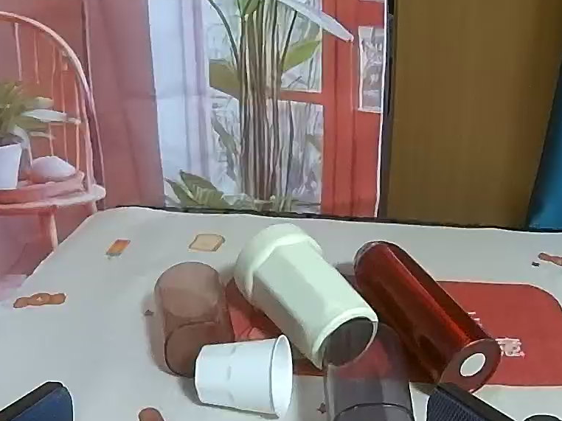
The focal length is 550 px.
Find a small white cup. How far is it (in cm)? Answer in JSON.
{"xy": [245, 372], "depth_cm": 41.3}
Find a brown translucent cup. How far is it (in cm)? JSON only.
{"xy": [191, 315], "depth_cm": 46.6}
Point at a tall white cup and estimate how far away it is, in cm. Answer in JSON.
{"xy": [305, 305], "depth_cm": 46.8}
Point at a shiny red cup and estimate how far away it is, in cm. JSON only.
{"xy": [425, 323], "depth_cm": 46.6}
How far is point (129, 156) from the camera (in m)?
0.946
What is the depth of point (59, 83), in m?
0.871
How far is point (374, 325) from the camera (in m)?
0.472
